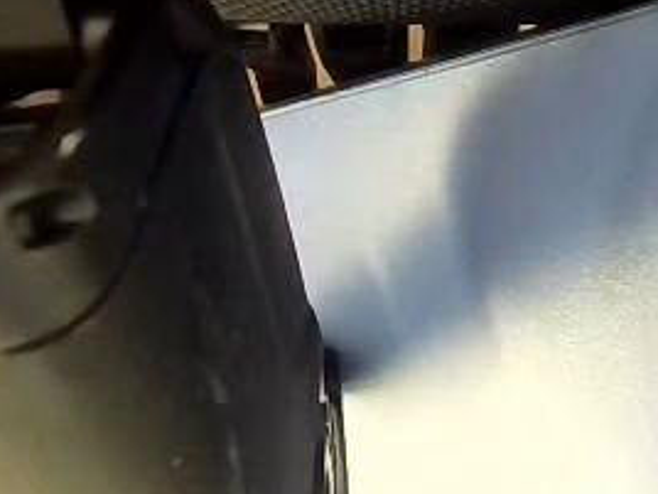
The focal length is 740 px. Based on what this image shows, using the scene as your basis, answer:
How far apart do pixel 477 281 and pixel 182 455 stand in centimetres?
5.2

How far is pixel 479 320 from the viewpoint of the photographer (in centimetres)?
9.3

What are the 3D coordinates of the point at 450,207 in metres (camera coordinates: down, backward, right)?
(-0.005, -0.096, 0.016)

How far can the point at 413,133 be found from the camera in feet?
0.323

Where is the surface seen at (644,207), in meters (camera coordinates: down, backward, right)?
(-0.005, -0.088, 0.038)

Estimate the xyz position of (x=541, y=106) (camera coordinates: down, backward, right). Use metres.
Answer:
(-0.018, -0.093, 0.027)

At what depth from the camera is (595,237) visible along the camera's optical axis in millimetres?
90

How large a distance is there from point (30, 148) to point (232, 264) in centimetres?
1.6

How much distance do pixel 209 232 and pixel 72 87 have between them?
13mm

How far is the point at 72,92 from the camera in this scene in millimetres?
43

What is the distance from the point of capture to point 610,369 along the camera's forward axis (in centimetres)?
8.8

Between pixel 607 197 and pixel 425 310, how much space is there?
0.088 feet

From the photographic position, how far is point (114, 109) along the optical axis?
0.043 metres

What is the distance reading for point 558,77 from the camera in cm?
9.3

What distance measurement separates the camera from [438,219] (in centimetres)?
9.6

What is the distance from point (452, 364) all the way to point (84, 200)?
6.3cm

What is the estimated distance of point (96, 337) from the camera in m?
0.044

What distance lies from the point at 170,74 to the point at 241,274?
0.049ft
